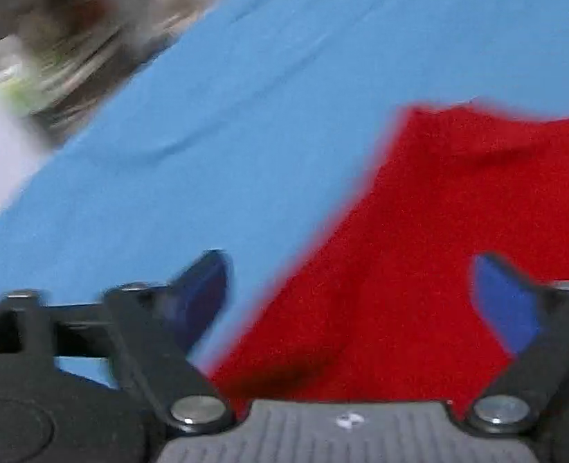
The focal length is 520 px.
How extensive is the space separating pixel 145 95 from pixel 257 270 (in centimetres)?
35.8

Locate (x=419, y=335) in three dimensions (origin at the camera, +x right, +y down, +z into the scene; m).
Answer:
(0.064, 0.051, 0.241)

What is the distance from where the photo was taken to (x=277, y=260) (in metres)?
0.360

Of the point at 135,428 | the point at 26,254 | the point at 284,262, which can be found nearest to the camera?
the point at 135,428

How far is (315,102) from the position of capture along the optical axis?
1.574ft

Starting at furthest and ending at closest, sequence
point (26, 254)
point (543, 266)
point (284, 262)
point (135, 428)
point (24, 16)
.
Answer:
point (24, 16) > point (26, 254) > point (284, 262) > point (543, 266) > point (135, 428)

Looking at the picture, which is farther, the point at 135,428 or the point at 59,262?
the point at 59,262

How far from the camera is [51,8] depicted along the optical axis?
1032 mm

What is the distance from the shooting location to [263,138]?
474 mm

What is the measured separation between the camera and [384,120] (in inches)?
16.45

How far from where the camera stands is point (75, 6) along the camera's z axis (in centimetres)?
105.7

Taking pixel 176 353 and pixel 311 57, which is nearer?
pixel 176 353

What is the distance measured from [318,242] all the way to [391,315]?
0.093 m

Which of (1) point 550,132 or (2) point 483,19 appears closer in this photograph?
(1) point 550,132

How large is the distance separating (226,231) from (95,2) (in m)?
0.915

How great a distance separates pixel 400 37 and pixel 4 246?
1.642 ft

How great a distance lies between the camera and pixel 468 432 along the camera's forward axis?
58 millimetres

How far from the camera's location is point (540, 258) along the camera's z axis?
239 millimetres

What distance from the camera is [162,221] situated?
44.6 centimetres

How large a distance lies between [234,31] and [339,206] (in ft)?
1.300

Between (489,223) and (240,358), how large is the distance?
15.5 cm

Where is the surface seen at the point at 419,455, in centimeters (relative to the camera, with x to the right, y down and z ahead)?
(1.5, 2.6, 5.5)

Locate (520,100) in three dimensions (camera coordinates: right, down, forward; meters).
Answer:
(0.183, -0.099, 0.362)
